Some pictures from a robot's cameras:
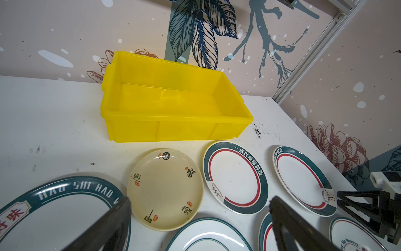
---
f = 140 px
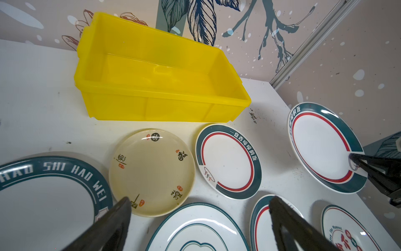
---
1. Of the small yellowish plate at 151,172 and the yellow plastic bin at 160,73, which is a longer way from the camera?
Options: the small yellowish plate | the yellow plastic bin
the yellow plastic bin
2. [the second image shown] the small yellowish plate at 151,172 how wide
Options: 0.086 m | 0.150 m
0.150 m
